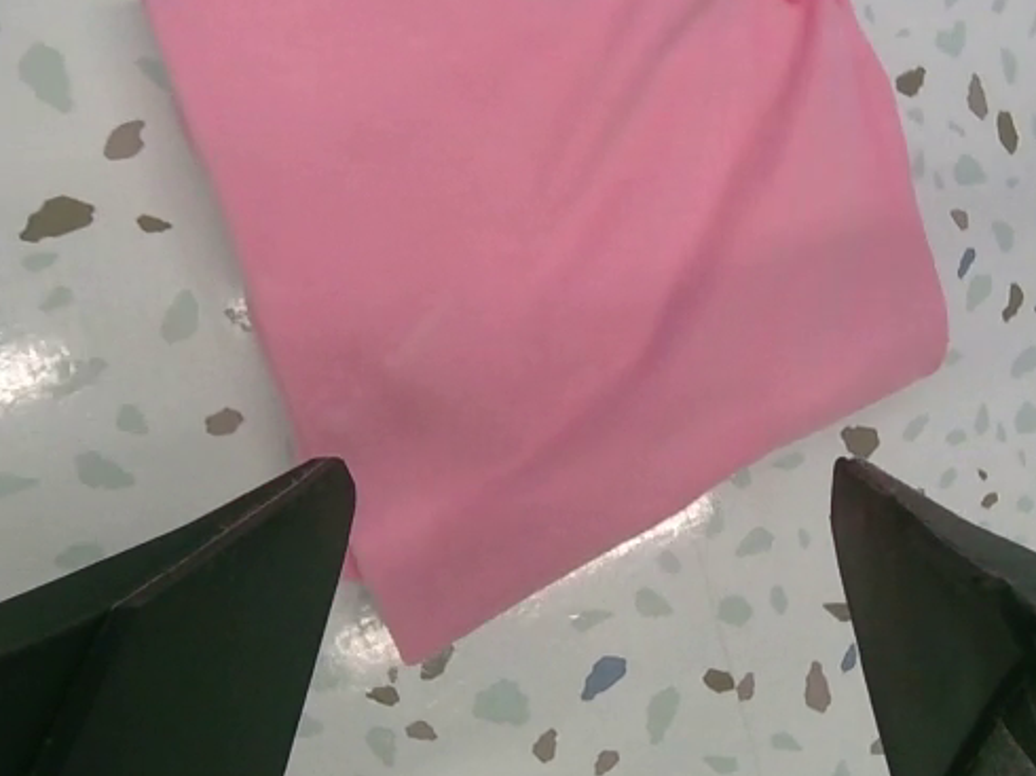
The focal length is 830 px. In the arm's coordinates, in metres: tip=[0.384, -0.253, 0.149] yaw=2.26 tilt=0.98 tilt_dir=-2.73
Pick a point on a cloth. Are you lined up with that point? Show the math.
Cloth: pixel (565, 193)
Where the gripper would land, going straight down: (458, 446)
Error right in the image ≈ 0.034 m
Error up in the image ≈ 0.084 m
Image right, in the arm's axes = (cos(yaw), sin(yaw)) = (cos(2.26), sin(2.26)) = (-0.636, 0.772)
Image up, in the arm's axes = (-sin(yaw), cos(yaw)) = (-0.772, -0.636)
Move = error right × image right + error up × image up = 0.034 × (-0.636, 0.772) + 0.084 × (-0.772, -0.636) = (-0.086, -0.027) m
Goal = tip + move = (0.384, -0.253) + (-0.086, -0.027) = (0.298, -0.280) m
Distance to move = √((-0.086)² + (-0.027)²) = 0.090 m
Lined up (within 0.02 m)? 0.090 ≥ 0.02, so no
